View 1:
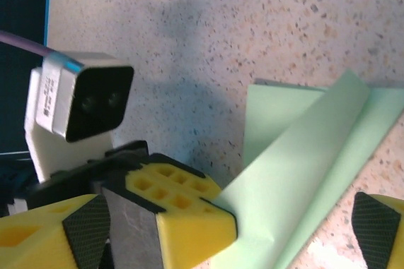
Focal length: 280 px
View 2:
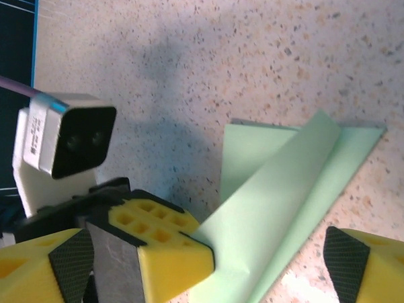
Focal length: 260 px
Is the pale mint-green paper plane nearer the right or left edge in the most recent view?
Right
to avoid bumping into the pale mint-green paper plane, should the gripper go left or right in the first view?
Left
